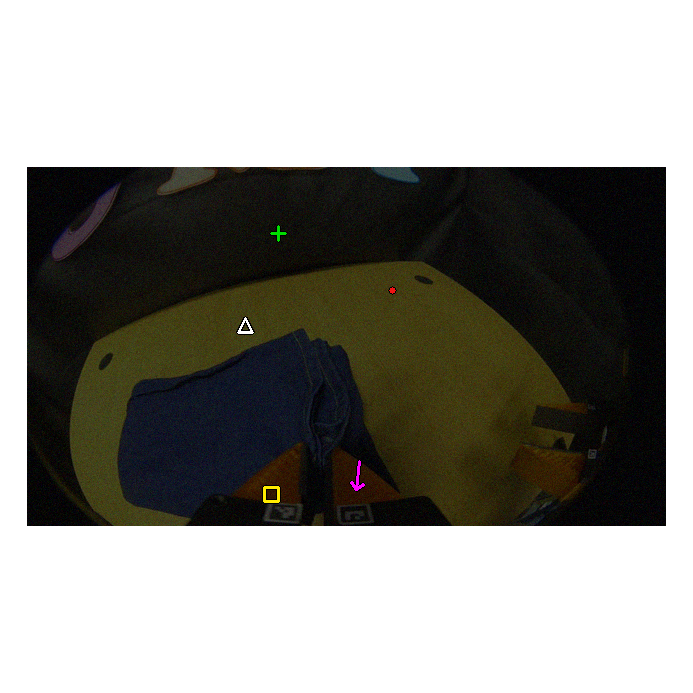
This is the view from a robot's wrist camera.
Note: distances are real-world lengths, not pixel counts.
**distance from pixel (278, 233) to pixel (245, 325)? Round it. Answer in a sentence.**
That's roughly 26 cm.

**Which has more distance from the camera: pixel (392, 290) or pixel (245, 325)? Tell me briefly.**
Farther: pixel (392, 290)

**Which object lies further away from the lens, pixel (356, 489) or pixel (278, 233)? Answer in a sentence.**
Pixel (278, 233) is farther.

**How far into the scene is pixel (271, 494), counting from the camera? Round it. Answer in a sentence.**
It's 7 cm away.

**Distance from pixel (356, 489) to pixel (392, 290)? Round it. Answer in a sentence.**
I get 45 cm.

